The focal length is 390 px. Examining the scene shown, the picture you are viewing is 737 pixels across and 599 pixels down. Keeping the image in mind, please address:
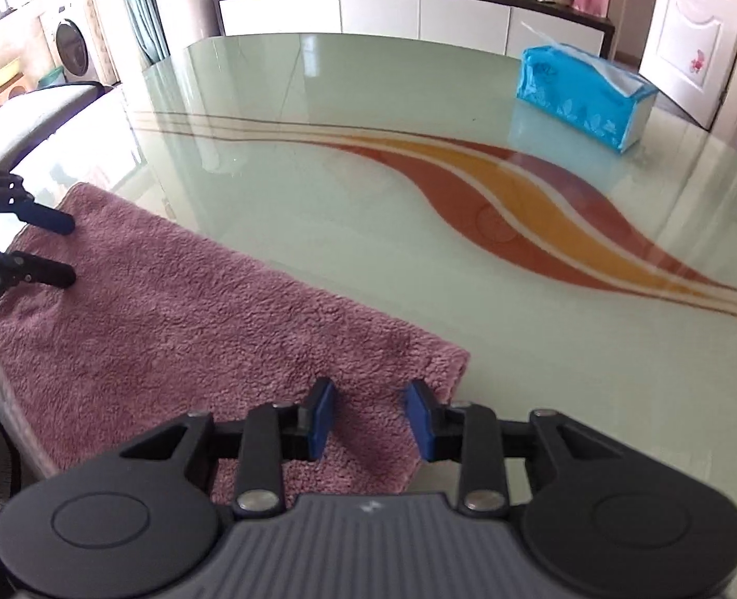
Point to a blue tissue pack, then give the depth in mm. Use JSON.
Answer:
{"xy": [585, 101], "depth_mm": 288}

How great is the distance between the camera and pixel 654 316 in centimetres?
19.0

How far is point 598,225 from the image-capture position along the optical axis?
0.774 ft

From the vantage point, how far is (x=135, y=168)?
313mm

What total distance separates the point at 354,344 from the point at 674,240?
0.264 meters

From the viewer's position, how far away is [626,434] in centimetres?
15.2

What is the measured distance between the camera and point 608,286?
0.673 feet

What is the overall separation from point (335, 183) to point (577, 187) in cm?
18.7

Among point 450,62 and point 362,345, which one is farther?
point 450,62

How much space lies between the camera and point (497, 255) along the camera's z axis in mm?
222

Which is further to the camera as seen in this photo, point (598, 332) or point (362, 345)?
point (598, 332)

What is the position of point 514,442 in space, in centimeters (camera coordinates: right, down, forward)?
(3.4, 3.3, 8.0)

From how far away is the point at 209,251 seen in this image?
17.6 cm

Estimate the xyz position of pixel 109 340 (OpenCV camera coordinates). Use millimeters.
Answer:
(-130, 20, 161)

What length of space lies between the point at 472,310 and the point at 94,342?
201 mm

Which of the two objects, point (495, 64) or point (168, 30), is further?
point (168, 30)

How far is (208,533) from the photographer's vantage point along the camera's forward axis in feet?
0.155

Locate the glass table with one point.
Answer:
(369, 195)

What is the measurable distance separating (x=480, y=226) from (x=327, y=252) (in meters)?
0.098
